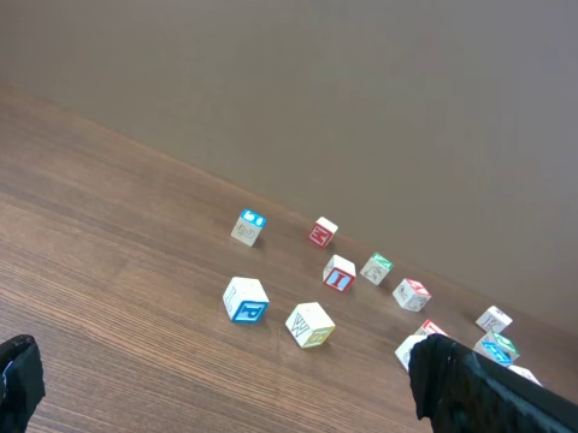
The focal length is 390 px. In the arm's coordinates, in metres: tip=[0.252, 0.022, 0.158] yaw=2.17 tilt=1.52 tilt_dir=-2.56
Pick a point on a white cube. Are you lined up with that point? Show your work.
White cube: pixel (308, 322)
Where the gripper would land if it went straight down: below the image
Error right in the image ≈ 0.139 m
Error up in the image ≈ 0.204 m
Image right, in the arm's axes = (cos(yaw), sin(yaw)) = (cos(2.17), sin(2.17)) = (-0.564, 0.826)
Image up, in the arm's axes = (-sin(yaw), cos(yaw)) = (-0.826, -0.564)
Move = error right × image right + error up × image up = 0.139 × (-0.564, 0.826) + 0.204 × (-0.826, -0.564) = (-0.247, 0.000) m
Goal = tip + move = (0.252, 0.022) + (-0.247, 0.000) = (0.005, 0.022) m
Length of the move = √((-0.247)² + 0.000²) = 0.247 m
Lined up (within 0.02 m)? 0.247 ≥ 0.02, so no
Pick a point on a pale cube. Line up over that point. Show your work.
Pale cube: pixel (245, 298)
Where the gripper would land if it went straight down: below the image
Error right in the image ≈ 0.073 m
Error up in the image ≈ 0.206 m
Image right, in the arm's axes = (cos(yaw), sin(yaw)) = (cos(2.17), sin(2.17)) = (-0.564, 0.826)
Image up, in the arm's axes = (-sin(yaw), cos(yaw)) = (-0.826, -0.564)
Move = error right × image right + error up × image up = 0.073 × (-0.564, 0.826) + 0.206 × (-0.826, -0.564) = (-0.211, -0.056) m
Goal = tip + move = (0.252, 0.022) + (-0.211, -0.056) = (0.041, -0.034) m
Length of the move = √((-0.211)² + (-0.056)²) = 0.218 m
Lined up before the move (within 0.02 m)? 0.218 ≥ 0.02, so no
